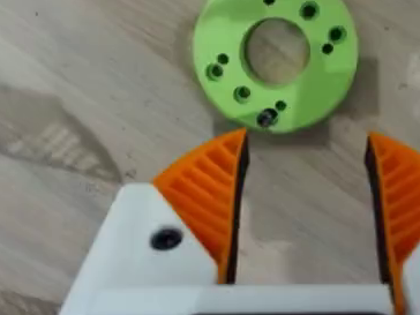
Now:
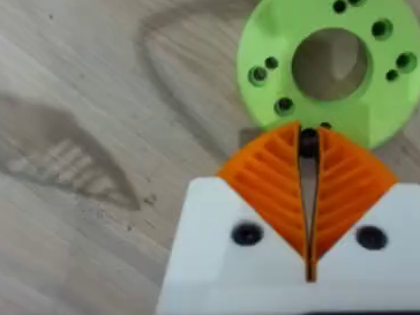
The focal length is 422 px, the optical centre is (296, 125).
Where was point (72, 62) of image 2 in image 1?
[56, 54]
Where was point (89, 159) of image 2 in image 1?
[75, 139]
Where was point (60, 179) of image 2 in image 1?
[52, 158]
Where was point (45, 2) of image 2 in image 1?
[31, 3]
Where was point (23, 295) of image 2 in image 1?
[25, 264]
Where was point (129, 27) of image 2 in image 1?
[104, 20]
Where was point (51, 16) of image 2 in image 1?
[37, 14]
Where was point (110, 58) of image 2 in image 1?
[89, 48]
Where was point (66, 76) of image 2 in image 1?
[52, 66]
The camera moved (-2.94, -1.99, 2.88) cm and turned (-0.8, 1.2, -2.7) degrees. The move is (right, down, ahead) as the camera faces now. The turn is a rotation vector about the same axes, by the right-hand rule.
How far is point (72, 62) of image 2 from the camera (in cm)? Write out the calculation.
In image 1: (56, 54)
Lens distortion: small
With the camera's turn undone = (56, 54) rotated by (0.8, -1.2, 2.7) degrees = (47, 35)
Disparity in y = 35 - 62 = -27 px
Pixels from centre = 35 - 125 = -90 px
Depth = (focal length * move down - pixels from centre * move ahead) / disparity = (422 * (-1.99) - (-90) * 2.88) / (-27) = (-839.78 - (-259.2)) / (-27) = -580.58 / (-27) = 21.5 cm
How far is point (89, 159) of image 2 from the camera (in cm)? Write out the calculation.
In image 1: (75, 139)
Lens distortion: small
With the camera's turn undone = (75, 139) rotated by (0.8, -1.2, 2.7) degrees = (63, 122)
Disparity in y = 122 - 159 = -37 px
Pixels from centre = 122 - 125 = -3 px
Depth = (focal length * move down - pixels from centre * move ahead) / disparity = (422 * (-1.99) - (-3) * 2.88) / (-37) = (-839.78 - (-8.64)) / (-37) = -831.14 / (-37) = 22.5 cm
